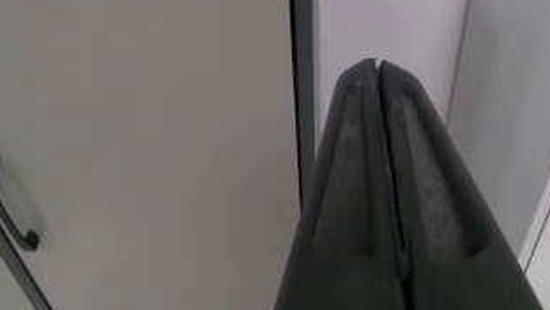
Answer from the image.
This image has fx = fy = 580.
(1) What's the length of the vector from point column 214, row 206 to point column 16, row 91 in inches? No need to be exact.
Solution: 7 inches
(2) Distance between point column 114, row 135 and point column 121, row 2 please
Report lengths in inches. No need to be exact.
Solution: 4 inches
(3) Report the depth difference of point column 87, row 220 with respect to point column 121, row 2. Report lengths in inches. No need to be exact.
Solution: 6 inches
